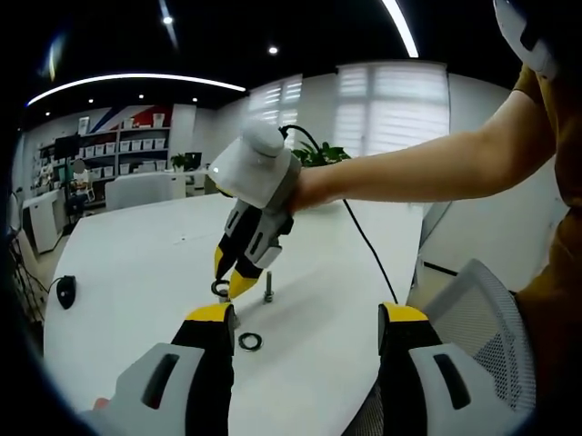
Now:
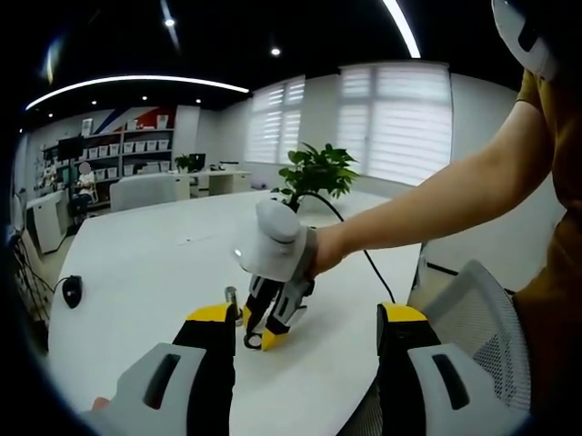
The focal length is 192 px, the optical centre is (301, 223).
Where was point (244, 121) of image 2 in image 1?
[240, 120]
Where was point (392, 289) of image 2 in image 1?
[390, 288]
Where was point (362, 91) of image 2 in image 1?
[359, 90]
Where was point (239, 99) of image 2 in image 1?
[236, 98]
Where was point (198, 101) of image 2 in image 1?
[195, 99]
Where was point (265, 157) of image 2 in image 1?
hidden
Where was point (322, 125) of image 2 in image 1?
[319, 124]
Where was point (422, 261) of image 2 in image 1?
[419, 260]
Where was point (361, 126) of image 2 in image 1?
[358, 125]
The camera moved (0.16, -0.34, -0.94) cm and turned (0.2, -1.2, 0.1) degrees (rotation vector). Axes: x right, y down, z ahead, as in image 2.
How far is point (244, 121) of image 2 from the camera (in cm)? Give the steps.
Match in image 1: (240, 120)
Lens distortion: too large to triangulate
Depth by eye ≈ 380.9 cm
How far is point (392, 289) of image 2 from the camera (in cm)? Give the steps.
Match in image 1: (390, 288)
Lens distortion: too large to triangulate
Depth by eye ≈ 39.8 cm
